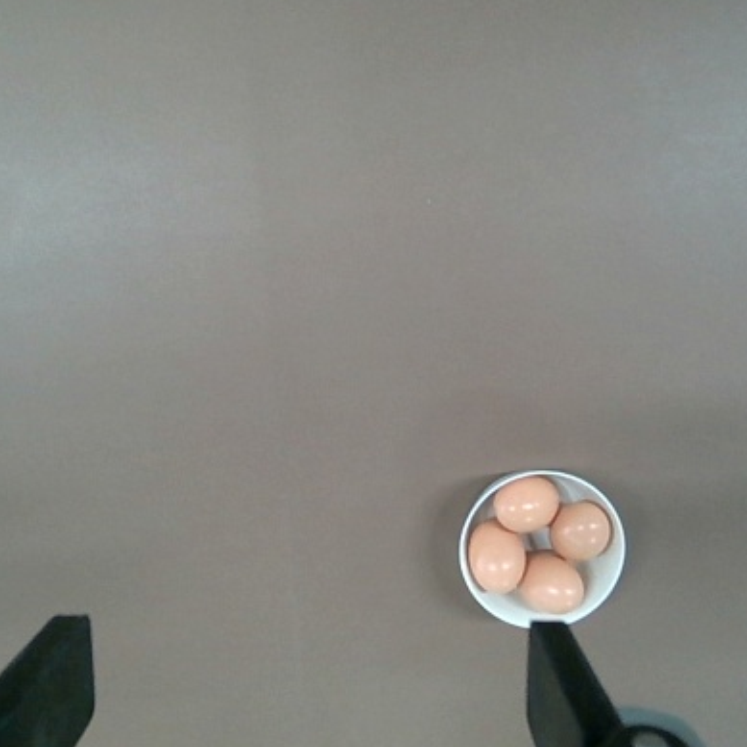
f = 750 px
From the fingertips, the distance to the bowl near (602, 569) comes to 432mm.
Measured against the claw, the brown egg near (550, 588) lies right.
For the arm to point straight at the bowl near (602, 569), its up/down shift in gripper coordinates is 133mm down.
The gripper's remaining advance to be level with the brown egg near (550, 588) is 342mm.
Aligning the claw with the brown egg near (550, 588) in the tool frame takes 143mm to the right and 137mm down.
